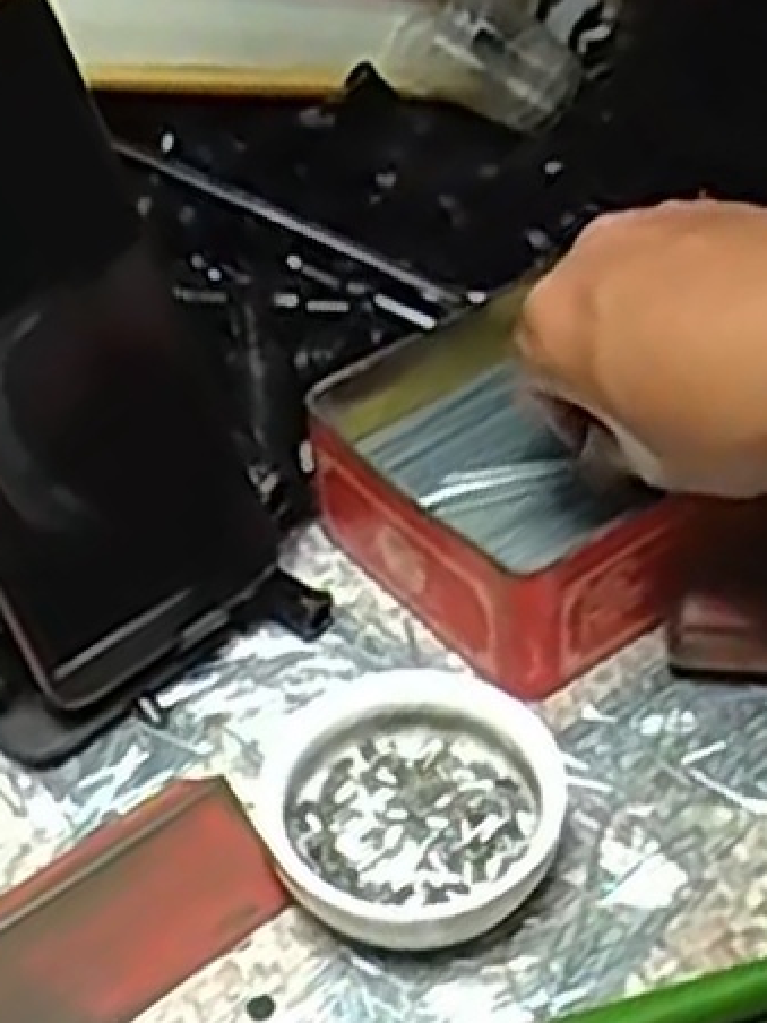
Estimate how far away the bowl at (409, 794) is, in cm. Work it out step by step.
Opposite edges: (251, 806), (568, 806)
Physical size: about 7.8 cm
Apparent size = 568 - 251 = 317 px
Focal length: about 1760 px
Depth = focal length * physical size / apparent size = 1760 * 7.8 / 317 = 43.3 cm
